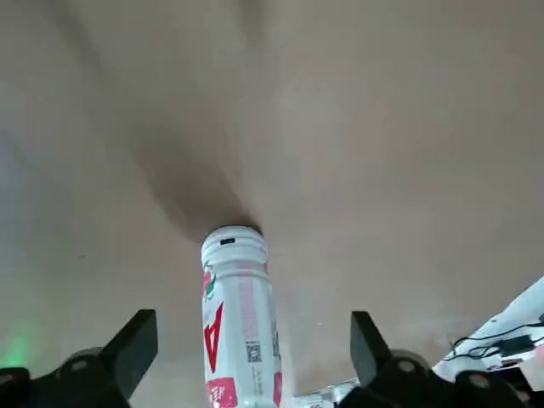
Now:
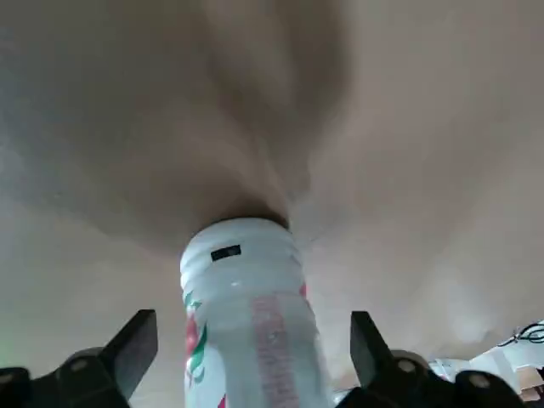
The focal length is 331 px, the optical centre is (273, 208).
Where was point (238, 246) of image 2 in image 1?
[234, 239]
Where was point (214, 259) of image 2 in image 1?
[221, 244]
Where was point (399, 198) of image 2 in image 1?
[322, 222]
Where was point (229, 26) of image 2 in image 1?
[237, 150]
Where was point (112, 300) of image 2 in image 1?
[156, 270]
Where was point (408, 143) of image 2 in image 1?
[320, 195]
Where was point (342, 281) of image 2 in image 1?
[296, 274]
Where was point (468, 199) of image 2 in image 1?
[364, 226]
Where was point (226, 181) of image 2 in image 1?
[230, 206]
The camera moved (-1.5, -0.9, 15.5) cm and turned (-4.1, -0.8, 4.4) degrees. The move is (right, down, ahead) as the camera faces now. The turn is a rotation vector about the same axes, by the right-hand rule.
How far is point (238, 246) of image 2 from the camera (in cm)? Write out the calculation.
In image 1: (234, 239)
Lens distortion: small
Without the rotation = (234, 239) rotated by (4.1, 0.8, -4.4) degrees = (240, 218)
Disparity in y = 218 - 246 = -28 px
Pixels from centre = 218 - 208 = 10 px
Depth = (focal length * move down - pixels from centre * move ahead) / disparity = (331 * (-0.9) - 10 * 15.5) / (-28) = (-297.9 - 155) / (-28) = -452.9 / (-28) = 16.2 cm
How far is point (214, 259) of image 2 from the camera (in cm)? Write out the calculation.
In image 1: (221, 244)
Lens distortion: small
Without the rotation = (221, 244) rotated by (4.1, 0.8, -4.4) degrees = (228, 224)
Disparity in y = 224 - 259 = -35 px
Pixels from centre = 224 - 208 = 16 px
Depth = (focal length * move down - pixels from centre * move ahead) / disparity = (331 * (-0.9) - 16 * 15.5) / (-35) = (-297.9 - 248) / (-35) = -545.9 / (-35) = 15.6 cm
